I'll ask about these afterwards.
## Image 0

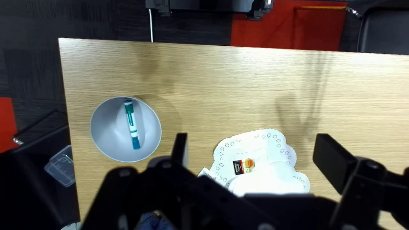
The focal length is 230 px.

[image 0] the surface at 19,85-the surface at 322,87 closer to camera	surface at 322,87
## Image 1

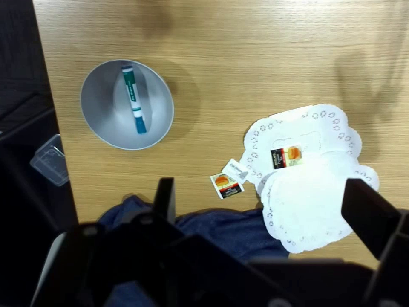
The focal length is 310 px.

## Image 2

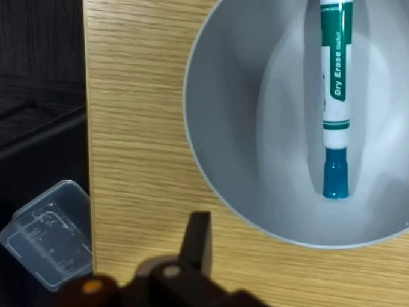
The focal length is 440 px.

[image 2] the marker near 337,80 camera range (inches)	10.4
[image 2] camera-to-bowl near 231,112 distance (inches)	11.5
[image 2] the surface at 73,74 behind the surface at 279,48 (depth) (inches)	31.7
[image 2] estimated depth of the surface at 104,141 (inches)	13.2
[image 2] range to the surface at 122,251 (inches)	14.2
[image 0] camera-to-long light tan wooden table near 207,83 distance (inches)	24.1
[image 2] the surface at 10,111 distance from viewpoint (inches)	40.2
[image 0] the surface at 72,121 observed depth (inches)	24.5
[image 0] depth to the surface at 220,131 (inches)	25.6
